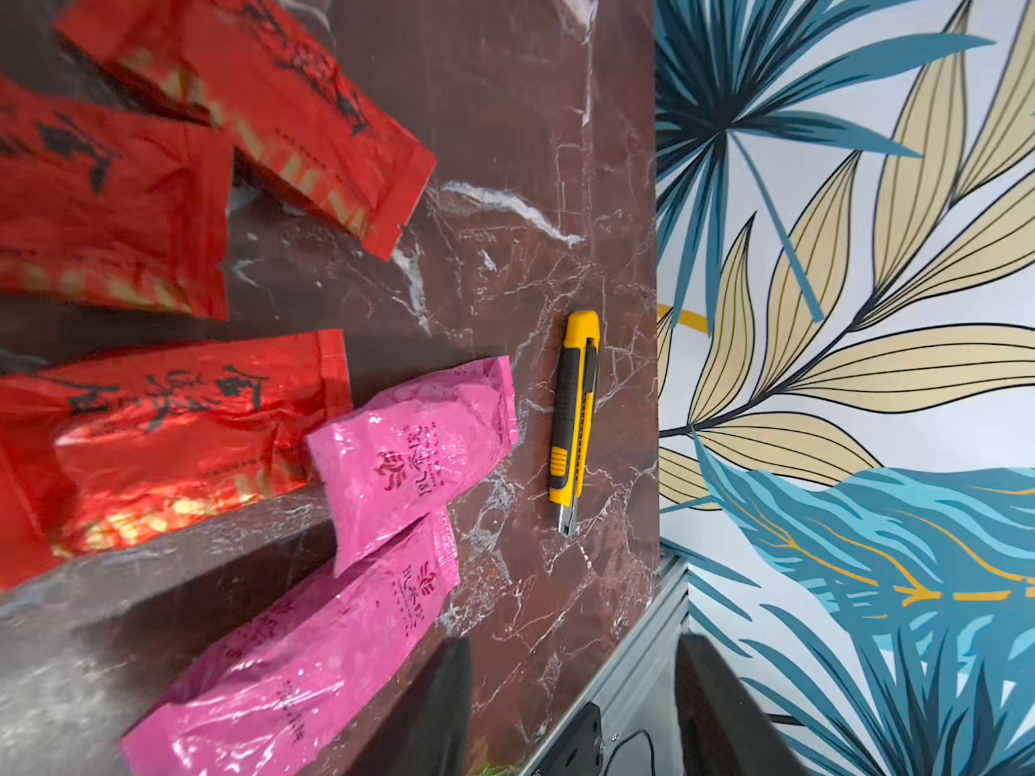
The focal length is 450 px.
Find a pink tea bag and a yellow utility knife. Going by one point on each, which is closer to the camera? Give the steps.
Pink tea bag: pixel (402, 455), depth ≈ 19.1 cm
Yellow utility knife: pixel (576, 371), depth ≈ 32.5 cm
Comparison: 19.1 < 32.5
Closer to the camera: pink tea bag
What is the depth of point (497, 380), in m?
0.256
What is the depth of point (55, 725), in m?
0.143
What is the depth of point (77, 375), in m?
0.124
